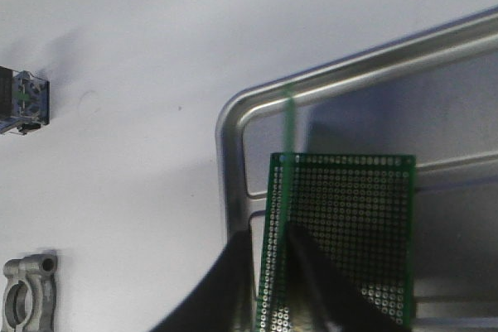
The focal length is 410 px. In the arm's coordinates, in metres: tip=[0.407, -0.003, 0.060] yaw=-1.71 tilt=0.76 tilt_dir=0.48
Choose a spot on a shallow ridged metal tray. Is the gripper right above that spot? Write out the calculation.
Shallow ridged metal tray: at (439, 95)
Spot straight below the gripper: (333, 255)
Error right in the picture: about 0.044 m
Error up in the picture: about 0.057 m
Picture right, in the arm's axes = (cos(yaw), sin(yaw)) = (cos(-1.71), sin(-1.71)) = (-0.139, -0.990)
Picture up, in the arm's axes = (-sin(yaw), cos(yaw)) = (0.990, -0.139)
Move = error right * picture right + error up * picture up = 0.044 * (-0.139, -0.990) + 0.057 * (0.990, -0.139) = (0.050, -0.051) m
New position = tip + move = (0.407, -0.003) + (0.050, -0.051) = (0.457, -0.054) m
Length of the move = sqrt(0.050^2 + (-0.051)^2) = 0.071 m
Lined up (within 0.02 m)? 0.071 >= 0.02, so no
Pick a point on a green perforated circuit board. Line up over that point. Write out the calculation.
Green perforated circuit board: at (352, 200)
Spot straight below the gripper: (333, 255)
Error right in the picture: about 0.008 m
Error up in the picture: about 0.020 m
Picture right, in the arm's axes = (cos(yaw), sin(yaw)) = (cos(-1.71), sin(-1.71)) = (-0.139, -0.990)
Picture up, in the arm's axes = (-sin(yaw), cos(yaw)) = (0.990, -0.139)
Move = error right * picture right + error up * picture up = 0.008 * (-0.139, -0.990) + 0.020 * (0.990, -0.139) = (0.019, -0.011) m
New position = tip + move = (0.407, -0.003) + (0.019, -0.011) = (0.426, -0.014) m
Length of the move = sqrt(0.019^2 + (-0.011)^2) = 0.022 m
Already lined up (within 0.02 m)? 0.022 >= 0.02, so no
